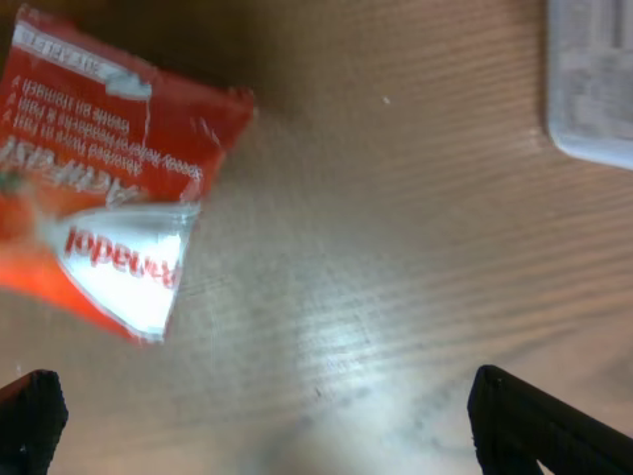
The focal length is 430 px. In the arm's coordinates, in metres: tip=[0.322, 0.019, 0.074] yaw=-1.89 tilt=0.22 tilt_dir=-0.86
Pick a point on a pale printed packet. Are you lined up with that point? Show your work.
Pale printed packet: pixel (616, 79)
Going straight down, the gripper lands at: (230, 266)
Error right in the image ≈ 0.115 m
Error up in the image ≈ 0.072 m
Image right, in the arm's axes = (cos(yaw), sin(yaw)) = (cos(-1.89), sin(-1.89)) = (-0.314, -0.949)
Image up, in the arm's axes = (-sin(yaw), cos(yaw)) = (0.949, -0.314)
Move = error right · image right + error up · image up = 0.115 · (-0.314, -0.949) + 0.072 · (0.949, -0.314) = (0.032, -0.132) m
Goal = tip + move = (0.322, 0.019) + (0.032, -0.132) = (0.354, -0.113) m
Length of the move = √(0.032² + (-0.132)²) = 0.136 m
Lined up (within 0.02 m)? 0.136 ≥ 0.02, so no
